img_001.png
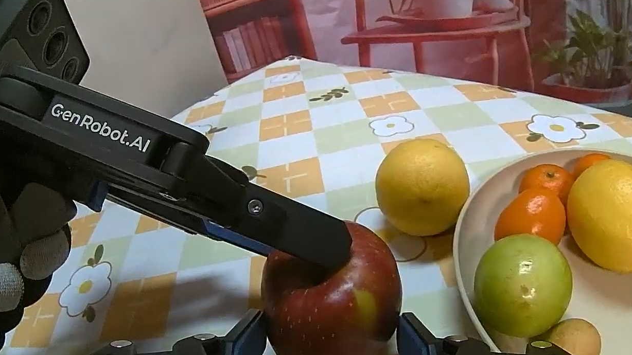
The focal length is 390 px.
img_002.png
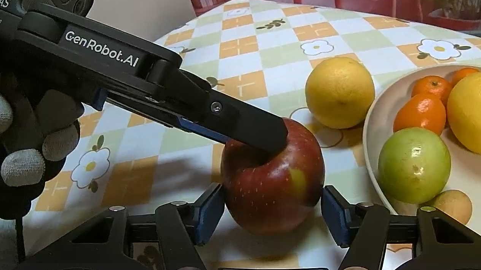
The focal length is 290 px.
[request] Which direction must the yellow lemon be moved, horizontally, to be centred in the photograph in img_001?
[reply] Left.
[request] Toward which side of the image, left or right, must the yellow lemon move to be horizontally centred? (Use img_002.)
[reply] Left.
